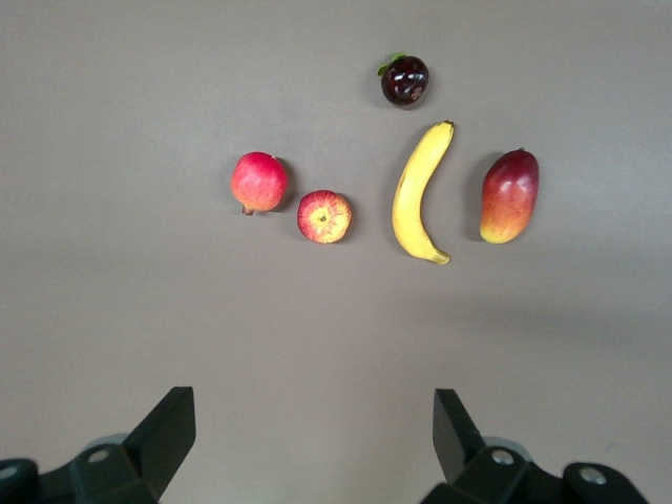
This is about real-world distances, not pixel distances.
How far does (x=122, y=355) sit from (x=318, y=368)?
336mm

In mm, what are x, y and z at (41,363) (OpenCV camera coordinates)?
(-520, 187, 704)

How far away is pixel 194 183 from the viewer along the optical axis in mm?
616

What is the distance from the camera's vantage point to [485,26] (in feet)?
1.74

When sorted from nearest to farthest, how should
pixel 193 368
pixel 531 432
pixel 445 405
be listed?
pixel 445 405 < pixel 531 432 < pixel 193 368

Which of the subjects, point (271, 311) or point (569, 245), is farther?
point (271, 311)

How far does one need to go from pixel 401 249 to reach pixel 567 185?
0.24 meters

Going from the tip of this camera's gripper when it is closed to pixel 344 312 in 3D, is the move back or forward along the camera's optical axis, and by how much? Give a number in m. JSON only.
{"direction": "forward", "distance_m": 0.452}

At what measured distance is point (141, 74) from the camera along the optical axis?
0.60 metres

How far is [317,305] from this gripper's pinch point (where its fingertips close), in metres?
0.46

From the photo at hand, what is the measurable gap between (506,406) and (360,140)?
1.467 ft

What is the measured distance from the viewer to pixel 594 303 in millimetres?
564

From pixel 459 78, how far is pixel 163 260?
0.51m

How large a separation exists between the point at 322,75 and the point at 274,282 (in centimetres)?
30.9

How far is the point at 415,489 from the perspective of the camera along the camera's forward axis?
645 millimetres

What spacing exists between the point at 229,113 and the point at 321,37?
0.17 meters

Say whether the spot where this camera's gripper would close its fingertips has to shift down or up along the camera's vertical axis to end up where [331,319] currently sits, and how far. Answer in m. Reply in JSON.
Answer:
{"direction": "down", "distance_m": 0.034}

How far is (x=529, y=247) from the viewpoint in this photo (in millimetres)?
564

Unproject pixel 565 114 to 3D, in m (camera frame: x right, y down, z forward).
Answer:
(0.298, -0.187, 0.532)

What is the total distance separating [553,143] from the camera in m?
0.54

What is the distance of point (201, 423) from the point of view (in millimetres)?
680

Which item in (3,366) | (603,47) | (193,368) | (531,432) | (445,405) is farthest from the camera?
(3,366)

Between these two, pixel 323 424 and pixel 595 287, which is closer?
pixel 595 287

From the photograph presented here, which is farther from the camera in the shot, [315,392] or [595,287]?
[315,392]

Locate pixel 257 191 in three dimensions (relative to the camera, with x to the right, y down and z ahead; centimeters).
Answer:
(-10.7, -8.5, 53.4)

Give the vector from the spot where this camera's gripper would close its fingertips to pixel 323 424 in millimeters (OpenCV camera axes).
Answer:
(-14, 207, 485)

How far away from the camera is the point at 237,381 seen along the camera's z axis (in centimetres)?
65.8
